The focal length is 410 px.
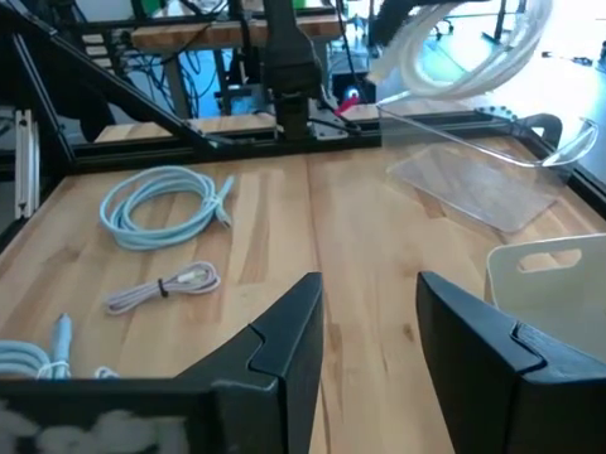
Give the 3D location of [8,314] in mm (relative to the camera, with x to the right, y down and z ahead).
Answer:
(-291, 87, 434)

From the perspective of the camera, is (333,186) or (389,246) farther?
(333,186)

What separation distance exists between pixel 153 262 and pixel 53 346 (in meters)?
0.135

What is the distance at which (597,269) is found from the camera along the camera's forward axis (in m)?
0.335

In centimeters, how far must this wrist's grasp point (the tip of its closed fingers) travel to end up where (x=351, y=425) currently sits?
23.6

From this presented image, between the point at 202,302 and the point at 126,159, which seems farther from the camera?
the point at 126,159

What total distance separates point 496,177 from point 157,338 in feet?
1.297

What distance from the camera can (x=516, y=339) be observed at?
6.9 cm

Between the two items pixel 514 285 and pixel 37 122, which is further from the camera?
pixel 37 122

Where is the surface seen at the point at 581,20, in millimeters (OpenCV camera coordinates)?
(2633, -1956, 3630)

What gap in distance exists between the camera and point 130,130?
2.498 feet

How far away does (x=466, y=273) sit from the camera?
417 mm

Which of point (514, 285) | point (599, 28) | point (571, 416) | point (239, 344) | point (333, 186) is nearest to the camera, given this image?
point (571, 416)

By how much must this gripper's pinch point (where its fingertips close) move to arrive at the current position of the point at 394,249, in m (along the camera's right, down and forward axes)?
(0.083, 0.007, 0.350)

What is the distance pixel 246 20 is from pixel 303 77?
1.131 m

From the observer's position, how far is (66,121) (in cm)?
69.7

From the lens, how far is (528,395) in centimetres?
5.9

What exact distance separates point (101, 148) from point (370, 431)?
0.610m

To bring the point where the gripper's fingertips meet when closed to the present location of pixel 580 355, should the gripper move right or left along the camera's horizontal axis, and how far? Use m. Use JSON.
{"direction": "right", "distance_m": 0.025}

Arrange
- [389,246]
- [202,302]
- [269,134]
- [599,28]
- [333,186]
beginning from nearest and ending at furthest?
1. [202,302]
2. [389,246]
3. [333,186]
4. [269,134]
5. [599,28]

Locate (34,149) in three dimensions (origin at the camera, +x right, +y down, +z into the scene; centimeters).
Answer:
(-37.6, -11.0, 61.3)

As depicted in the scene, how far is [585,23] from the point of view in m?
3.612

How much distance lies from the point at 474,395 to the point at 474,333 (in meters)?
0.013

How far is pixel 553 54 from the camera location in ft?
11.720

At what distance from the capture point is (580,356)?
0.063 meters

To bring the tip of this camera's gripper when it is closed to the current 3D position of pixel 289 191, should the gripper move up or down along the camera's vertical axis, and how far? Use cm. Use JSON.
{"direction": "up", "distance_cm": 6.8}

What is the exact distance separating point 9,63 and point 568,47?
438.2 centimetres
